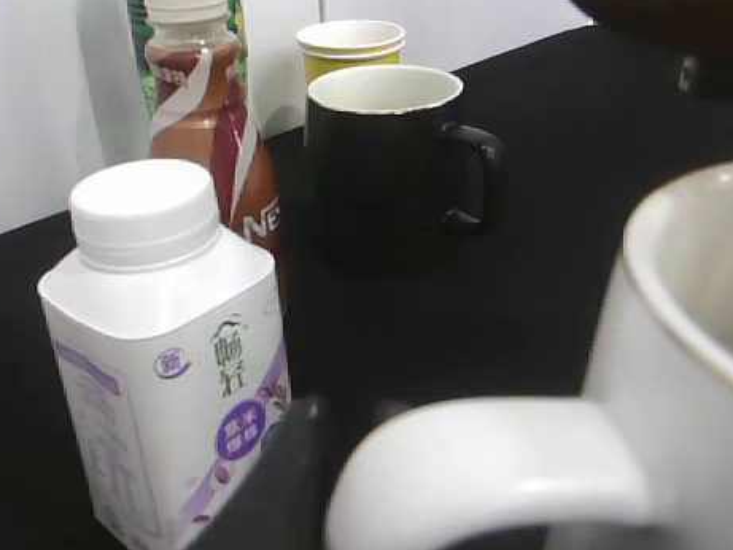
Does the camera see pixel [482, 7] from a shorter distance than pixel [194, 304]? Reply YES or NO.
NO
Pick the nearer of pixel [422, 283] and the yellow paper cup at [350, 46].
Pixel [422, 283]
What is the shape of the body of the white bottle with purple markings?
The body of the bottle is boxy, with flat sides and rounded corners.
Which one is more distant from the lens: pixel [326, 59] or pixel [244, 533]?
Pixel [326, 59]
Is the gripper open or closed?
The gripper's state cannot be clearly determined, as its fingers are blurred and largely hidden from view.
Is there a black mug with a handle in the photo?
Yes, there is.
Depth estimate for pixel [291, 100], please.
571 mm
